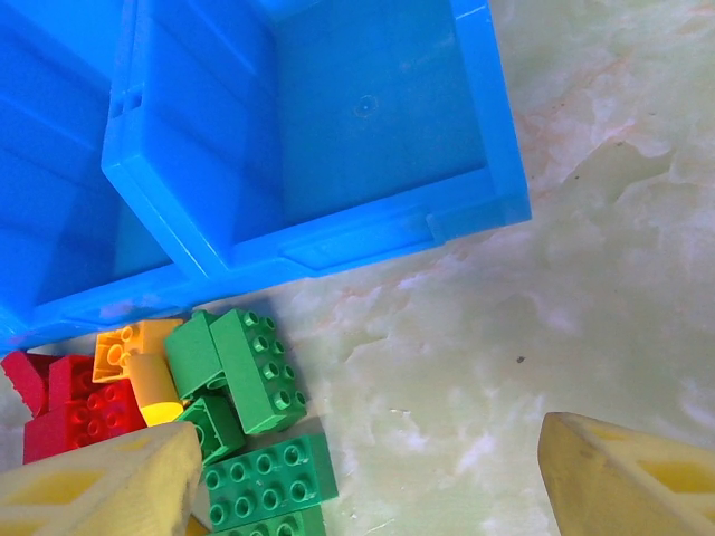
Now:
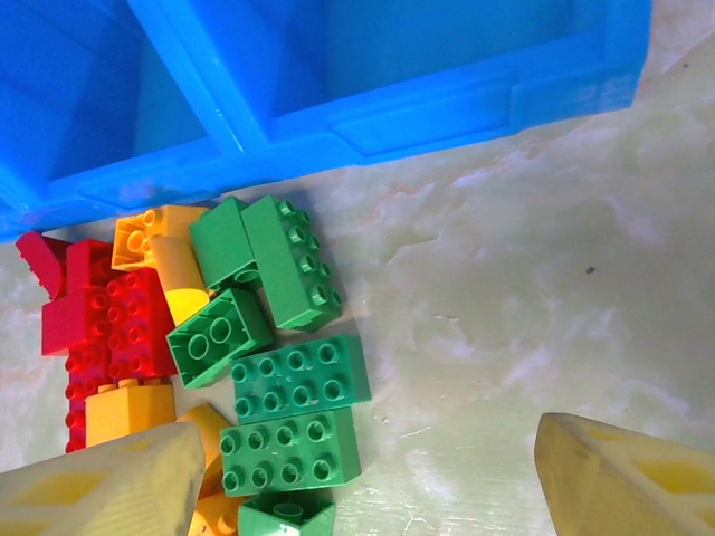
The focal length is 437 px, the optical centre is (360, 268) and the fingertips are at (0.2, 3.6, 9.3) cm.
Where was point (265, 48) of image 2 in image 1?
[223, 187]
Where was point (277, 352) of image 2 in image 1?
[247, 456]
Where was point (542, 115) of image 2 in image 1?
[460, 230]
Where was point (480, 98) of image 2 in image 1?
[405, 222]
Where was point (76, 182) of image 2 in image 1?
[59, 307]
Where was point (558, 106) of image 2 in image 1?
[470, 224]
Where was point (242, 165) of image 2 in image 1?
[209, 286]
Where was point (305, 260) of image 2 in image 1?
[268, 368]
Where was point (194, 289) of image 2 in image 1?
[168, 402]
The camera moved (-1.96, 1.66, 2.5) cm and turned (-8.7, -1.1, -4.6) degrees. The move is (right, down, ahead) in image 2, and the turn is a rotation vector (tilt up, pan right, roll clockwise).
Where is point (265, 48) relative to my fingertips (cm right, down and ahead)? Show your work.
Same point in image 1: (223, 187)
Lens distortion: small
Without the rotation = (223, 187) rotated by (8.7, 1.1, 4.6) degrees = (236, 106)
Disparity in y = 106 - 48 = 58 px
Pixels from centre = 106 - 268 = -162 px
Depth = (focal length * move down - pixels from centre * move ahead) / disparity = (437 * 1.66 - (-162) * 2.5) / 58 = (725.42 - (-405)) / 58 = 1130.42 / 58 = 19.5 cm
Right of the camera = (x - centre x) * depth / focal length = (265 - 360) * 19.5 / 437 = -4.2 cm
Down from the camera = (y - centre y) * depth / focal length = (48 - 268) * 19.5 / 437 = -9.8 cm
From the fingertips = (right, down, depth) - fingertips = (-4.2, -9.8, 19.5) - (0.2, 3.6, 9.3) = (-4.4, -13.4, 10.2) cm
Is that point where the fingertips would close? no
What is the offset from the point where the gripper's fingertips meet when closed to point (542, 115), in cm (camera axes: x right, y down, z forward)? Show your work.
Same point in image 1: (460, 230)
Lens distortion: small
Without the rotation = (460, 230) rotated by (8.7, 1.1, 4.6) degrees = (477, 170)
Disparity in x = 477 - 542 = -65 px
Pixels from centre = 477 - 360 = 117 px
Depth = (focal length * move right - pixels from centre * move ahead) / disparity = (437 * (-1.96) - 117 * 2.5) / (-65) = (-856.52 - 292.5) / (-65) = -1149.02 / (-65) = 17.7 cm
Right of the camera = (x - centre x) * depth / focal length = (542 - 360) * 17.7 / 437 = 7.4 cm
Down from the camera = (y - centre y) * depth / focal length = (115 - 268) * 17.7 / 437 = -6.2 cm
From the fingertips = (right, down, depth) - fingertips = (7.4, -6.2, 17.7) - (0.2, 3.6, 9.3) = (7.2, -9.8, 8.4) cm
Is that point where the fingertips would close? no
